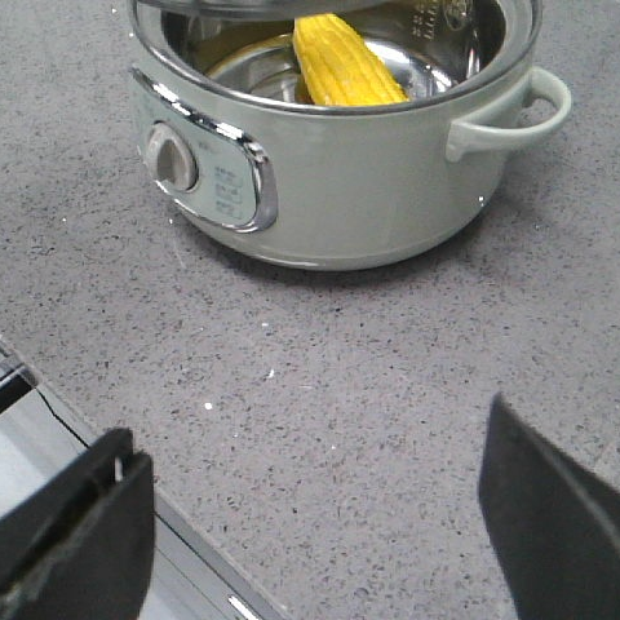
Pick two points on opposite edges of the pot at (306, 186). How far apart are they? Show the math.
Real size ≈ 22.5 cm
Opposite edges: (137, 134), (548, 134)
Size in pixels = 548 − 137 = 411 px
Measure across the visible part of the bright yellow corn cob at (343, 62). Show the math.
Real size ≈ 4.8 cm
Opposite edges: (302, 75), (372, 53)
Size in pixels = √((372 − 302)² + (75 − 53)²) = 73 px
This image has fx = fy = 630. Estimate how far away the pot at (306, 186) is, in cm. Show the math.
Depth = focal length × real size / size in pixels = 630 × 22.5 / 411 = 34.5 cm
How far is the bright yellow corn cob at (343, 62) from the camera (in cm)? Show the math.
Depth = focal length × real size / size in pixels = 630 × 4.8 / 73 = 41.4 cm
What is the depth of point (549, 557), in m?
0.088
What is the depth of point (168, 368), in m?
0.370
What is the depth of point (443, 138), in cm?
32.4
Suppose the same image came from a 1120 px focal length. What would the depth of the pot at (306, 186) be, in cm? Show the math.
Depth = focal length × real size / size in pixels = 1120 × 22.5 / 411 = 61.3 cm
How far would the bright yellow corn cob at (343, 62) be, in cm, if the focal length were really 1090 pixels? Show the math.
Depth = focal length × real size / size in pixels = 1090 × 4.8 / 73 = 71.7 cm
